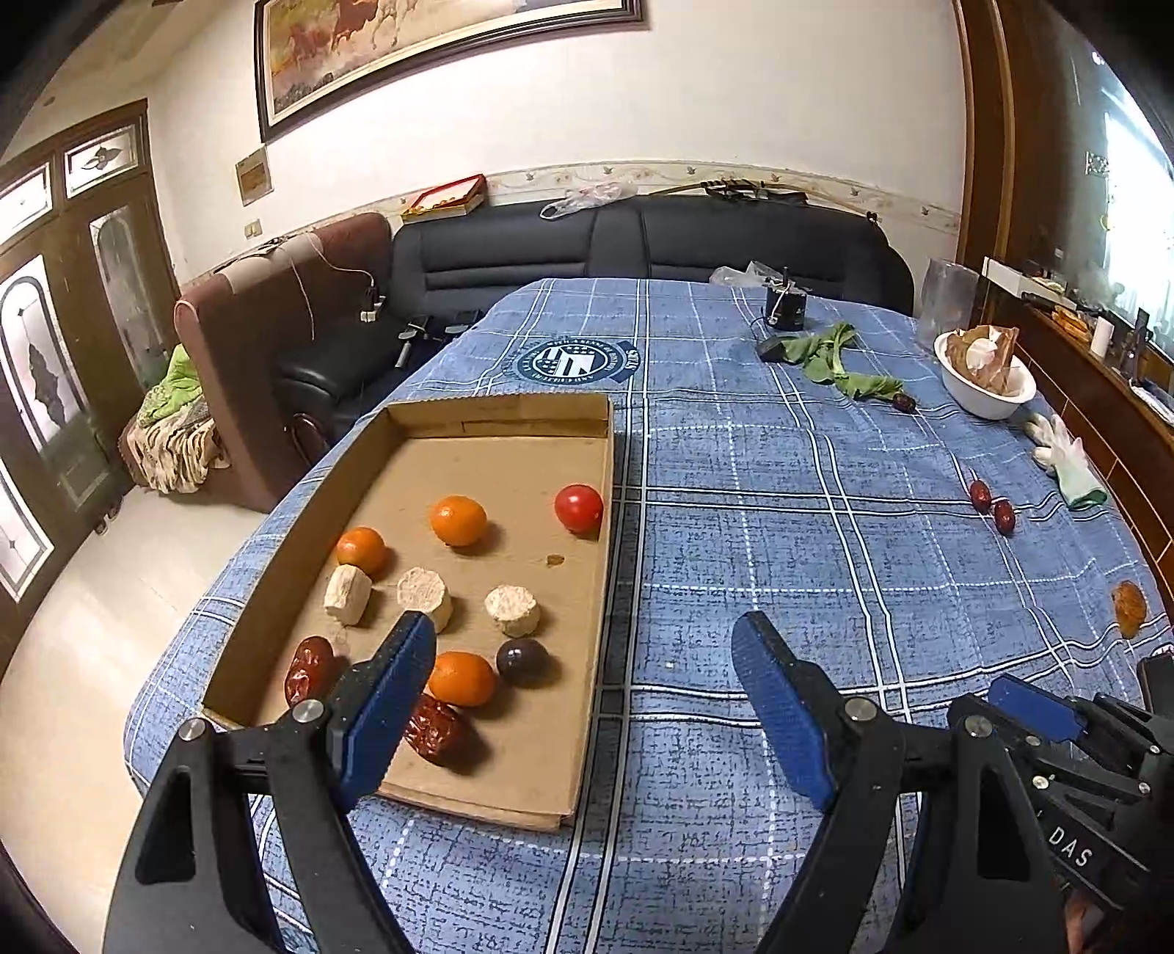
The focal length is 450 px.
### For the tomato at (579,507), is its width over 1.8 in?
nope

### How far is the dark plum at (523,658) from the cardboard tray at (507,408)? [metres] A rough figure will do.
0.22 m

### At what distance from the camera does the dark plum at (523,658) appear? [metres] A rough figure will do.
0.21 m

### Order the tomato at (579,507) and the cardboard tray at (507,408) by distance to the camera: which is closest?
the tomato

